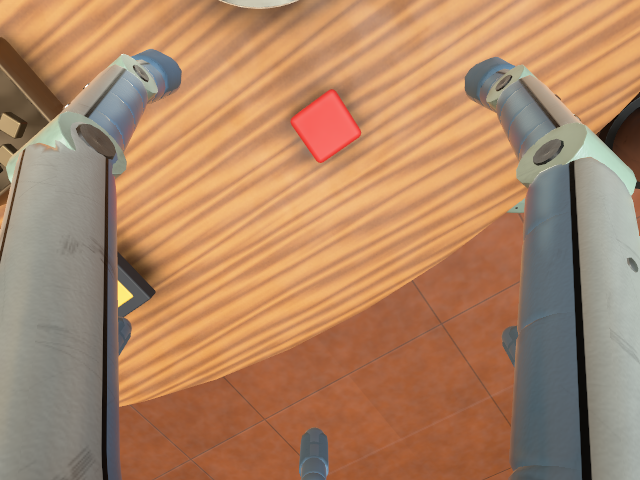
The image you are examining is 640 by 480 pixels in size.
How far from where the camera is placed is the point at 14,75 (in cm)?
32.6

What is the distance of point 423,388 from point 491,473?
0.566m

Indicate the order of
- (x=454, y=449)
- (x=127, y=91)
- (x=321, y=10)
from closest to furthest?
(x=127, y=91) → (x=321, y=10) → (x=454, y=449)

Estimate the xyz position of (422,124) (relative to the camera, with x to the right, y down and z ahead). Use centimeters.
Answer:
(9.9, -11.2, 36.9)

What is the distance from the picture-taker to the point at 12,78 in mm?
324

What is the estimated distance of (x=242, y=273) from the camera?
430 millimetres

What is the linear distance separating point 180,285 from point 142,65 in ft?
1.166

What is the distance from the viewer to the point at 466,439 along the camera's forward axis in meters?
1.561

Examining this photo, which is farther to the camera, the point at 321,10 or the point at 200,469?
the point at 200,469

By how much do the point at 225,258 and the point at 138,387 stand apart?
0.224m

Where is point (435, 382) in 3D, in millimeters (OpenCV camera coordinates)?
(442, 546, 1457)

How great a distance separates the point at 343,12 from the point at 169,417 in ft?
5.372

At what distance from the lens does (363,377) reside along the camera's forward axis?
4.765 feet

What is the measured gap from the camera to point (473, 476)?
5.372ft

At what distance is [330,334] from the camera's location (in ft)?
4.540

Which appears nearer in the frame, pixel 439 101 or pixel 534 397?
pixel 534 397

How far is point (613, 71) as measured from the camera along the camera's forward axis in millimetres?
350

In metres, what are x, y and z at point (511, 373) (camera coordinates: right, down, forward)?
(0.723, 0.504, 1.437)

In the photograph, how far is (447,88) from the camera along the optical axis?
14.06 inches

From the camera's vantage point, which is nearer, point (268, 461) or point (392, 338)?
point (392, 338)

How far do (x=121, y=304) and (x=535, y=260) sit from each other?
16.49 inches

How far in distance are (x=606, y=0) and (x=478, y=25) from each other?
109mm

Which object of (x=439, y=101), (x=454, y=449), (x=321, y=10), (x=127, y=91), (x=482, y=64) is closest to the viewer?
(x=127, y=91)
